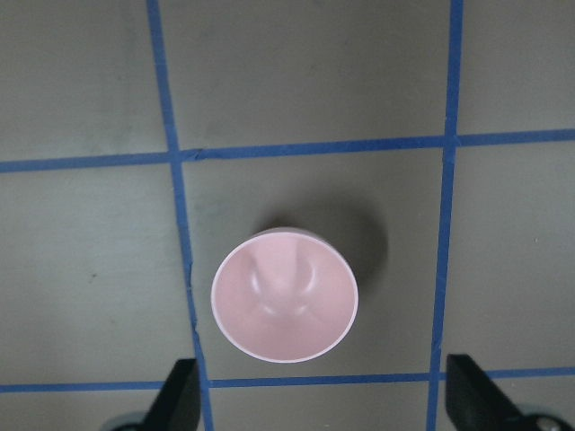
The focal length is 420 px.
1. How far does the TCP still need to travel forward to reach the level of the bowl seen at (x=284, y=289), in cm? Leave out the unit.
23.3
2. On which side, left or right, of the fingers is the bowl seen at (x=284, y=289)?
left
